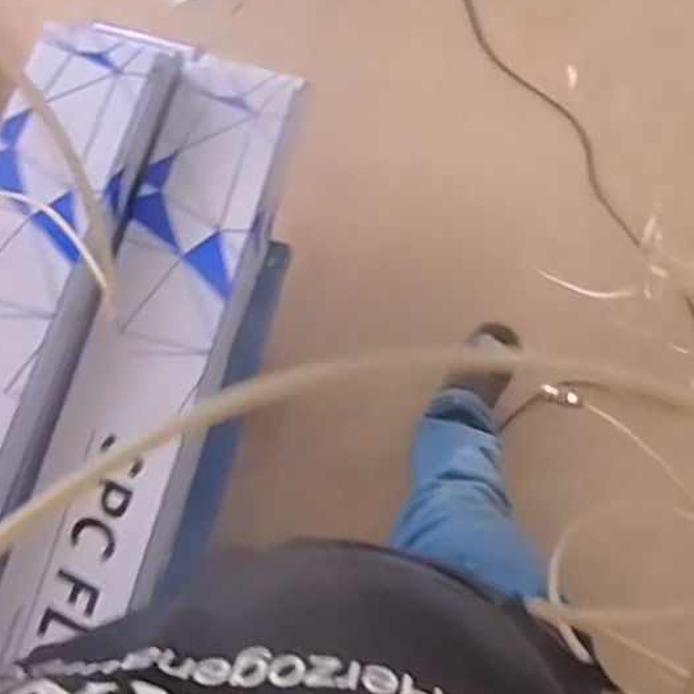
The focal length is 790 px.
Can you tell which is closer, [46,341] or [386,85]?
[46,341]

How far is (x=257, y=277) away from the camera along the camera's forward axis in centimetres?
134.0

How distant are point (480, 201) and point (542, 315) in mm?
256

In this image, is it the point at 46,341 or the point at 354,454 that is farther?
the point at 354,454

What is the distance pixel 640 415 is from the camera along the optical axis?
4.883ft

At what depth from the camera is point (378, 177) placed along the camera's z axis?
1.535m

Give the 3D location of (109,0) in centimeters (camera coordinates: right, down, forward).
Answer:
(-50.3, -74.3, 168.3)

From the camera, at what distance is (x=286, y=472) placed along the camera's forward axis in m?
1.510

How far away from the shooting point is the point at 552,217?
1506mm

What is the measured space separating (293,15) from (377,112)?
315 mm

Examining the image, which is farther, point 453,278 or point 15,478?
point 453,278

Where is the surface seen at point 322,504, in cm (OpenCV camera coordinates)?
(-3.9, 28.1, 150.7)

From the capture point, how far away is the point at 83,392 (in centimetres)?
124.2

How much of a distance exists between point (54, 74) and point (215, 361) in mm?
506

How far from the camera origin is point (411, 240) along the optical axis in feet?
5.069

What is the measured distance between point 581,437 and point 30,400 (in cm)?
93.8

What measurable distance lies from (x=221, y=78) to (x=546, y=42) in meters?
0.695

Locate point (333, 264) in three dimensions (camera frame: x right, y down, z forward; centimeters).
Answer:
(-2.2, -16.8, 156.8)

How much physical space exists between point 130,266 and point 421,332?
1.866ft

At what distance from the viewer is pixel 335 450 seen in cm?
151.3

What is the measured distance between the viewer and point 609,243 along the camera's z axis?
4.858ft
